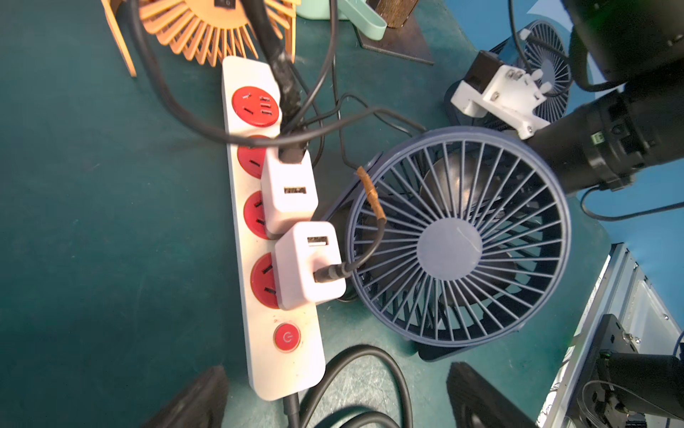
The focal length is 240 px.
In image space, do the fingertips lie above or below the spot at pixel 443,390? above
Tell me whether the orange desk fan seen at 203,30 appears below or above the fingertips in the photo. above
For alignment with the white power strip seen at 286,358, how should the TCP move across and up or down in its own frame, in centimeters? 3.2 centimeters to the left, 4.5 centimeters down
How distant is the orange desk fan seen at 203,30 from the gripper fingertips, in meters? 0.226 meters
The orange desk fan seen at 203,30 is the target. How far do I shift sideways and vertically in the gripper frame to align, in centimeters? 10.1 centimeters to the left, 12.6 centimeters up
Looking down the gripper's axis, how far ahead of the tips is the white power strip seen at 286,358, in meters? 0.031 meters
